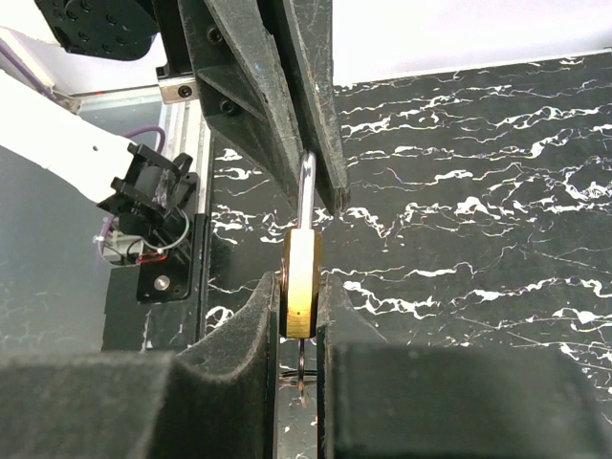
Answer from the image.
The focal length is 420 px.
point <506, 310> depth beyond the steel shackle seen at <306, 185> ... 34.1 cm.
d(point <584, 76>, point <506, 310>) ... 42.2 cm.
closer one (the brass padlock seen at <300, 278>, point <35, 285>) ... The brass padlock seen at <300, 278>.
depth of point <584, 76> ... 62.8 cm.
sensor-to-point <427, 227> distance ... 53.8 cm.
